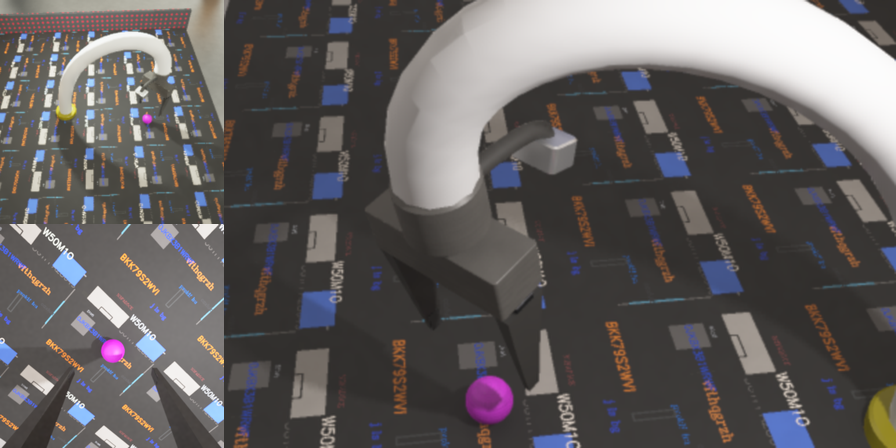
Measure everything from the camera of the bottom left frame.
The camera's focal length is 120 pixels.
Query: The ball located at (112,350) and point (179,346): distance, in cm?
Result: 13.1
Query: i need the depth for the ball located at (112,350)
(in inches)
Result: 7.7
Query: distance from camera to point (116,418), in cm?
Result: 26.2
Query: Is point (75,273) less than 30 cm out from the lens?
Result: Yes.
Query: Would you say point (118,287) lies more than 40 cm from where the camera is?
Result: No.
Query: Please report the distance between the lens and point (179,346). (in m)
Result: 0.233
